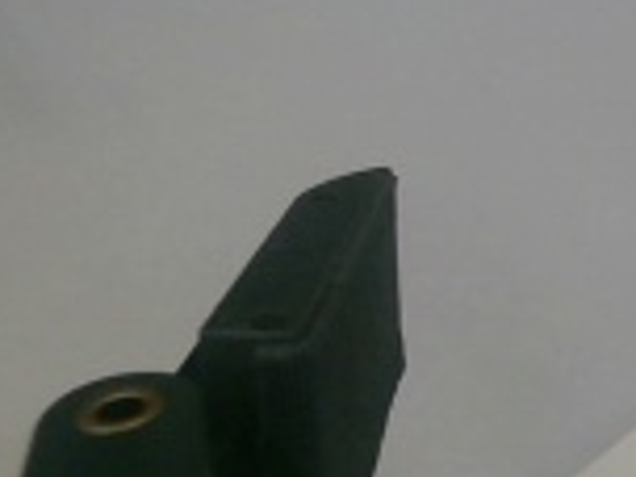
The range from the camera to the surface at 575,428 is 23.0cm.
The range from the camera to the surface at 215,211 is 30.0cm.
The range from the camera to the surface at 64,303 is 28.5cm.
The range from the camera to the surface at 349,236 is 8.5cm.
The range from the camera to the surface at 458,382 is 24.5cm.
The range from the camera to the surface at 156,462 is 6.5cm.
